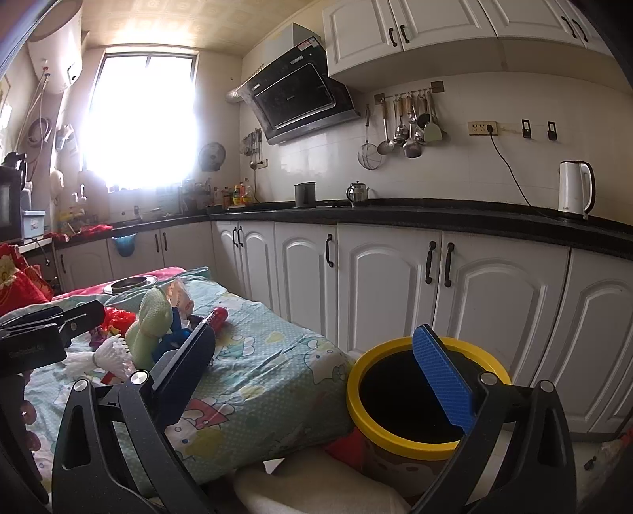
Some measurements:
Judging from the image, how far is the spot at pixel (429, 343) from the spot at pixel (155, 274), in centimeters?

91.2cm

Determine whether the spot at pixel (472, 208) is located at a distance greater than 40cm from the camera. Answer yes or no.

yes

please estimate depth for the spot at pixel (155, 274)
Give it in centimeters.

75.1cm

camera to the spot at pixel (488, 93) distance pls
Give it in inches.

29.1in

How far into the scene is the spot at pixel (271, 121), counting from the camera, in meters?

1.719m

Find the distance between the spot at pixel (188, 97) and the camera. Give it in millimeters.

1855mm

